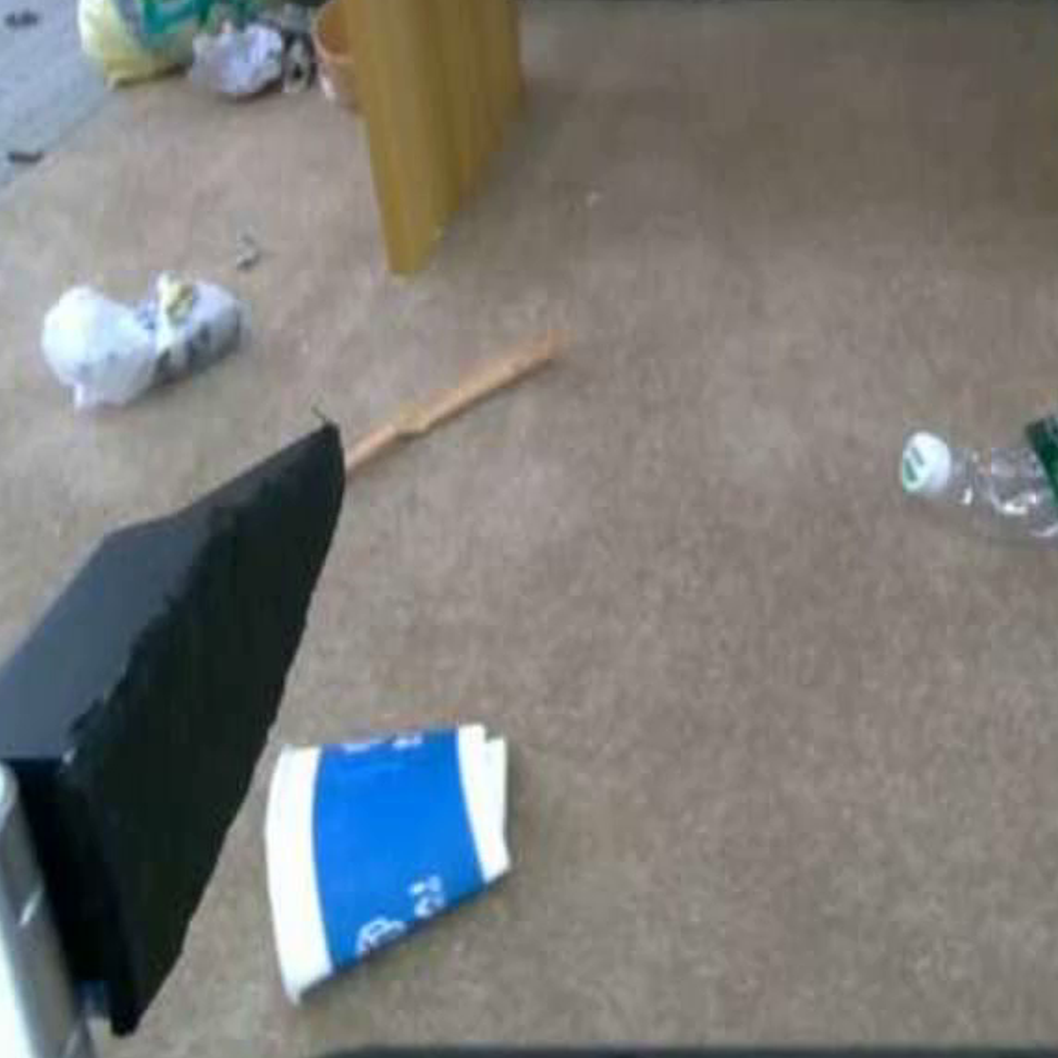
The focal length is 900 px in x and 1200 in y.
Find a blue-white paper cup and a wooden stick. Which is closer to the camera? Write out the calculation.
Blue-white paper cup: pixel (387, 851), depth: about 45.7 cm
Wooden stick: pixel (463, 398), depth: about 71.9 cm
Depths: 45.7 < 71.9
Answer: blue-white paper cup
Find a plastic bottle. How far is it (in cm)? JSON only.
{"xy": [979, 478], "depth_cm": 61.3}
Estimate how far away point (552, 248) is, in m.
0.877
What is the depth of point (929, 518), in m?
0.609
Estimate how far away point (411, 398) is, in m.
0.735
